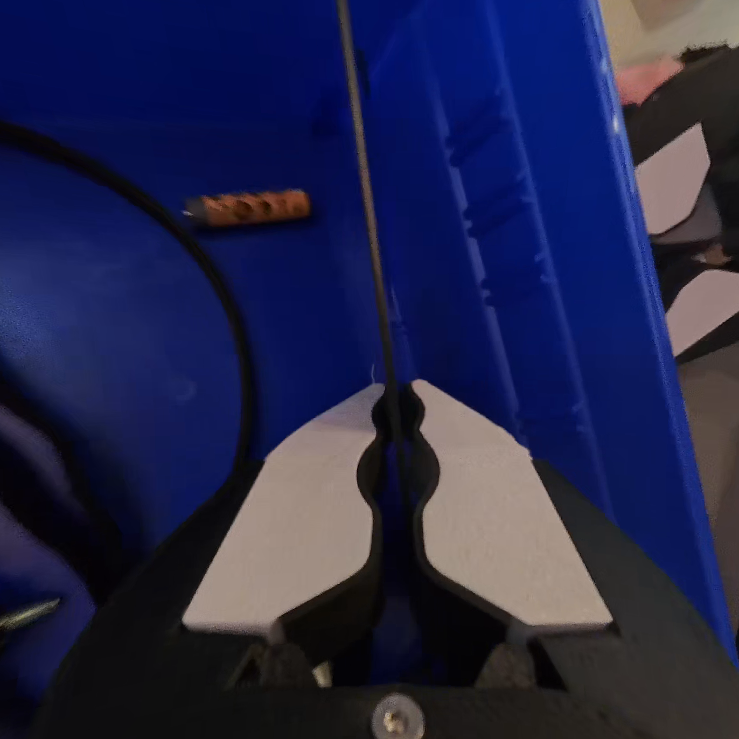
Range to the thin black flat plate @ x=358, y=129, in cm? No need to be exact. It's about 11 cm away.
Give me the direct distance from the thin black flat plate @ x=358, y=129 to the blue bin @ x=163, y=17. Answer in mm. About 69 mm apart.
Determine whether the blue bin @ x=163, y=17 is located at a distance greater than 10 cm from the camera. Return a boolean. true
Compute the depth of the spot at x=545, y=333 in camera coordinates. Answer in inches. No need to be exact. Approximately 5 in.
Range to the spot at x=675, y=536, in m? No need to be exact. 0.11 m from the camera.
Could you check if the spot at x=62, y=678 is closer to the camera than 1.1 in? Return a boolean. false
